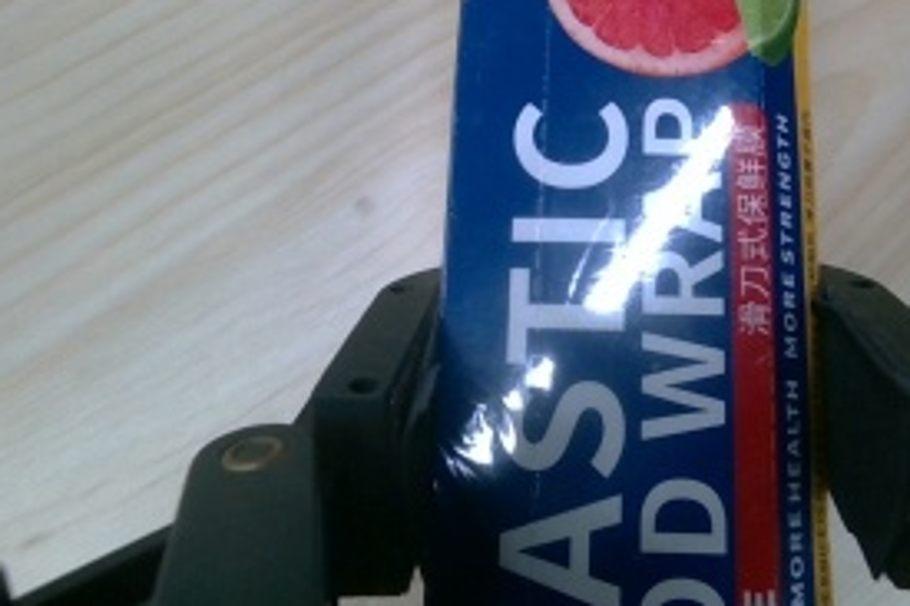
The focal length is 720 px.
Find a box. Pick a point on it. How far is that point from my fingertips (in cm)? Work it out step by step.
Where the fingertips would meet: at (617, 322), depth ≈ 11.4 cm
Box: at (627, 554), depth ≈ 7.6 cm
Ahead = object depth − fingertip depth = 7.6 − 11.4 = -3.8 cm
Right of the fingertips ≈ -0.2 cm
Down from the fingertips ≈ 2.2 cm
Straight-line distance = √(ahead² + right² + down²) = √((-3.8)² + (-0.2)² + 2.2²) = 4.4 cm
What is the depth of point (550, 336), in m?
0.084
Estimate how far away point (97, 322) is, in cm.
12.8
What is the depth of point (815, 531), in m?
0.079
